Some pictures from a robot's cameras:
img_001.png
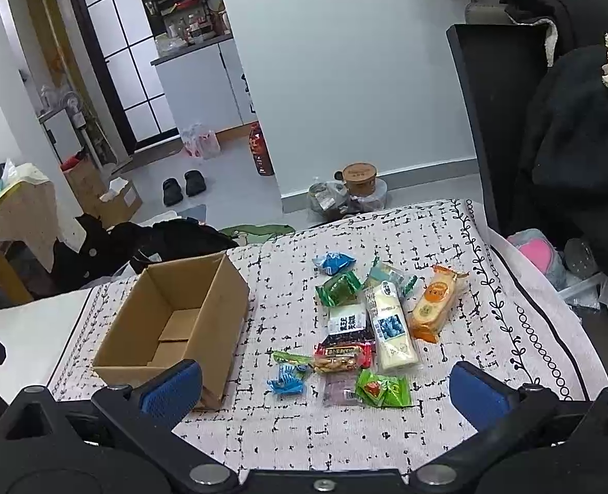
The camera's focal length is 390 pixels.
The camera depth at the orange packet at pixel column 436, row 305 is 45.2 centimetres.
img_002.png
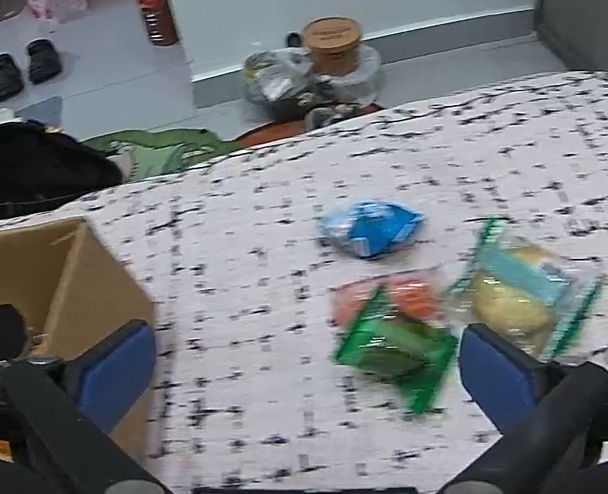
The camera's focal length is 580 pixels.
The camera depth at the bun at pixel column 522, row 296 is 28.3 centimetres.
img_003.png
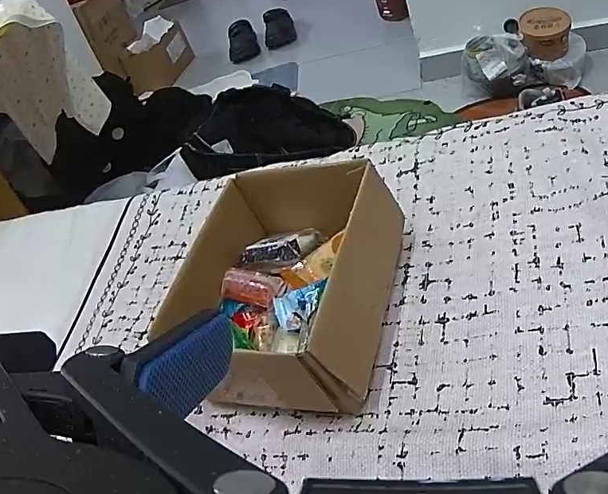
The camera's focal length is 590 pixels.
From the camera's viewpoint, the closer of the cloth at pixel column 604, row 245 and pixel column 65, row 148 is the cloth at pixel column 604, row 245.
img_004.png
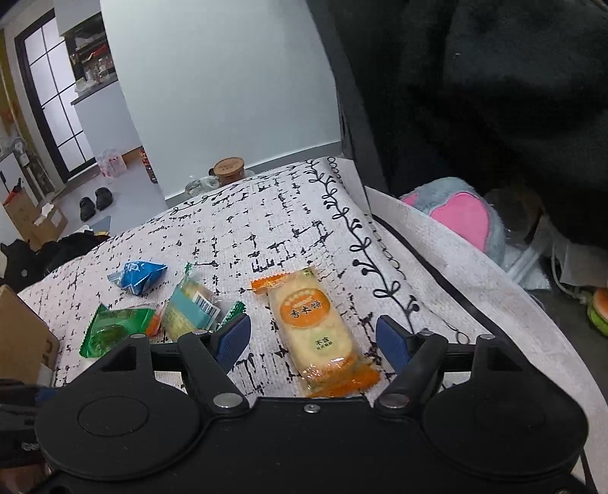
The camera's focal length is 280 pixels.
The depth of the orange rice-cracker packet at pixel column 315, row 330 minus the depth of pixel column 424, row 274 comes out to -3.7 centimetres.
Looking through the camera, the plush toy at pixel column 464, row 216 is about 19.1 centimetres away.
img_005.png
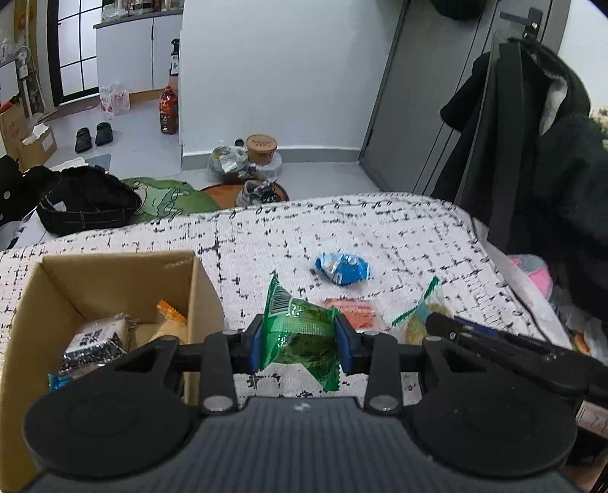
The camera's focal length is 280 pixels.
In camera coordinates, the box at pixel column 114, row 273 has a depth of 19.0 centimetres.
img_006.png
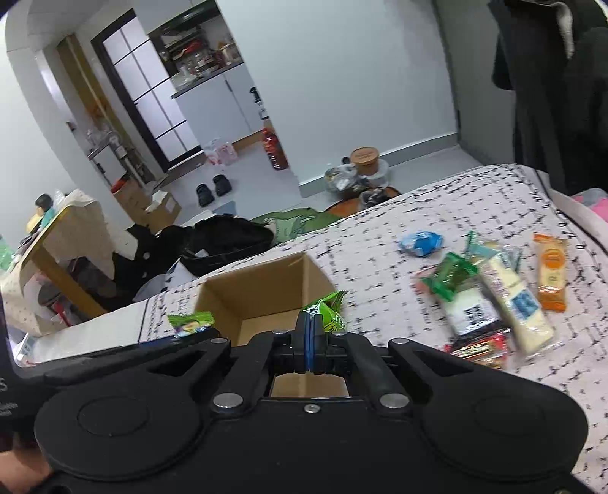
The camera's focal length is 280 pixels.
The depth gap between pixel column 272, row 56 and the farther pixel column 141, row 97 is 130.9 centimetres.
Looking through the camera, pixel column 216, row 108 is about 219.4 centimetres away.
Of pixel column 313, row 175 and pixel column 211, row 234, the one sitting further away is pixel column 313, row 175.
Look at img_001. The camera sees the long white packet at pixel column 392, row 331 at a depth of 43.9 centimetres.
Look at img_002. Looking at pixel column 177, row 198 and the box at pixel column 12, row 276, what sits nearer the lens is the box at pixel column 12, row 276.
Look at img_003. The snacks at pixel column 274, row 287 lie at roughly 54.0 centimetres from the camera.
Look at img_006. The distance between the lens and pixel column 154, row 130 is 263.9 centimetres.
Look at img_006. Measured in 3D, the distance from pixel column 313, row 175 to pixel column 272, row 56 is 66.6 centimetres.
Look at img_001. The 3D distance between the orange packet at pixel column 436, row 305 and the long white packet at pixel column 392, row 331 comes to 6.6 centimetres.
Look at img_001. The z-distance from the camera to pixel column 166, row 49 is 245.6 centimetres.
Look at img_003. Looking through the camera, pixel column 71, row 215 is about 87.0 centimetres away.
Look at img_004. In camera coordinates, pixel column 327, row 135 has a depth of 136.8 centimetres.
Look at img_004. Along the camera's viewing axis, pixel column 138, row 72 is 85.2 centimetres out.
